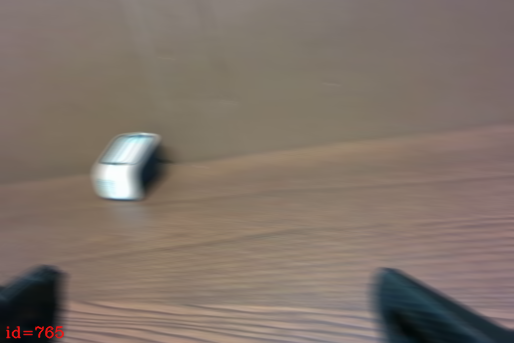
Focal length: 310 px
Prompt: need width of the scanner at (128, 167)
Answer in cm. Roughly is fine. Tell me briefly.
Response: It's about 14 cm across.

